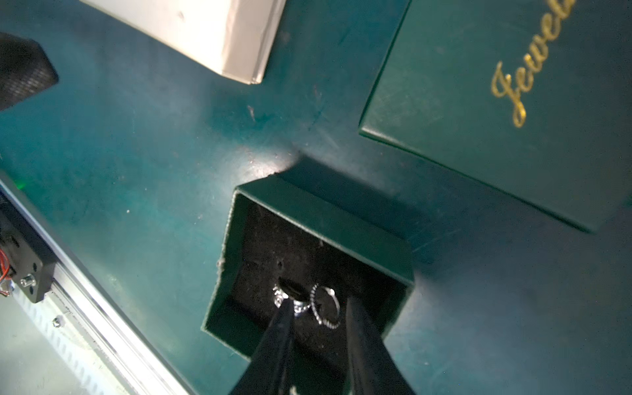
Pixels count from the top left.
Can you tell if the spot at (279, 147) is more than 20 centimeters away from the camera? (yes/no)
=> no
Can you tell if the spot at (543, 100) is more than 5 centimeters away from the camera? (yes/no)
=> yes
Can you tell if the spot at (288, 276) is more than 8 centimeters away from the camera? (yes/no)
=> yes
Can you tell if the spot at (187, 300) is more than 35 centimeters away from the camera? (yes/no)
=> no
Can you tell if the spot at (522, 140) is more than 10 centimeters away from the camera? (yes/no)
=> no
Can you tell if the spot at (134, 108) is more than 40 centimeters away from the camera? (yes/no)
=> no
